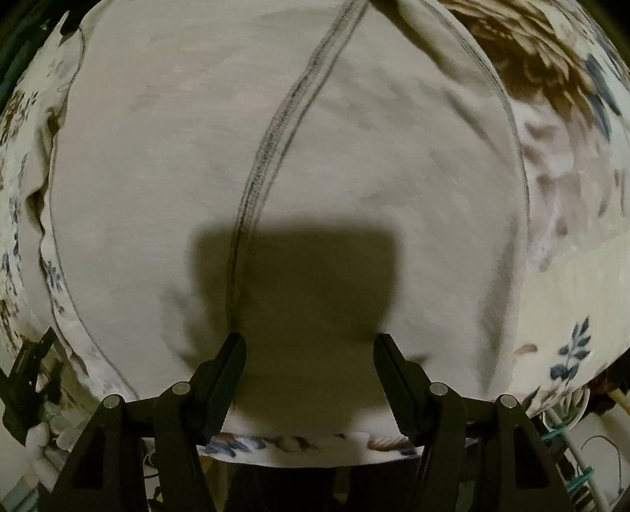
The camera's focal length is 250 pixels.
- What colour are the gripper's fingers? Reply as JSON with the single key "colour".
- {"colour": "black"}
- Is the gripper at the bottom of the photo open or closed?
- It is open.
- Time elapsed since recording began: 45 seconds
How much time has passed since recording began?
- 45 seconds have passed since recording began.
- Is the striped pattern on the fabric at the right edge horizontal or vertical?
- Neither; that fabric is floral, not striped.
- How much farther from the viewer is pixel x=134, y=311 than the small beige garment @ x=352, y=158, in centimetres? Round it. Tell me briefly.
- Close to 3 cm.
